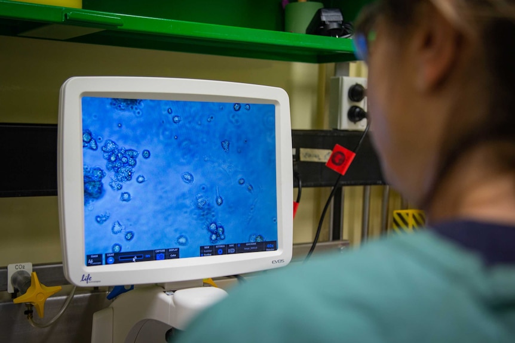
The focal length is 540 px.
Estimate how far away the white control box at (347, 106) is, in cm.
153.4
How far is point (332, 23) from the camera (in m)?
1.336
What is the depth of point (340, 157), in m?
1.472
